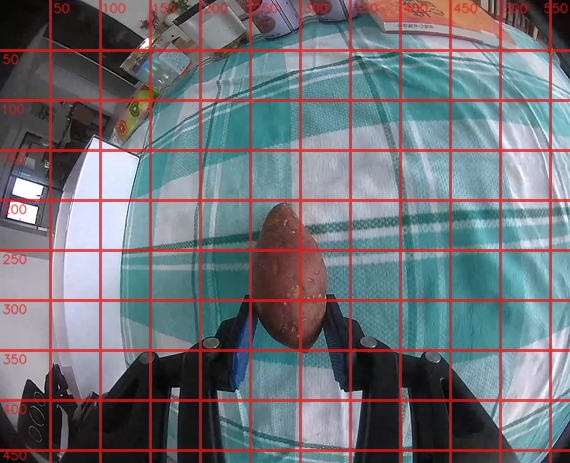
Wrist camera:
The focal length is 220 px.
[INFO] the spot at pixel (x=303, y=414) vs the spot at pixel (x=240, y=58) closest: spot at pixel (x=303, y=414)
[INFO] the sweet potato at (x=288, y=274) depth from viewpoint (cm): 10.4
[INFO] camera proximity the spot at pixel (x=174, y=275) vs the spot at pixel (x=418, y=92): spot at pixel (x=418, y=92)
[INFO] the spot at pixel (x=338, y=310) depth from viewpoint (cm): 10.2
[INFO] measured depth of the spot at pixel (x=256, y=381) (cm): 14.9
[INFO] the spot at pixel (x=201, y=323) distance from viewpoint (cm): 17.8
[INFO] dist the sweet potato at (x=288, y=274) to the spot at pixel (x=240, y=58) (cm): 31.5
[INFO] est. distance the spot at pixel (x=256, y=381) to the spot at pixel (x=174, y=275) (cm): 13.0
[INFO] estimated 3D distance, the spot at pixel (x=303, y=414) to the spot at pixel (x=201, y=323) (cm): 11.7
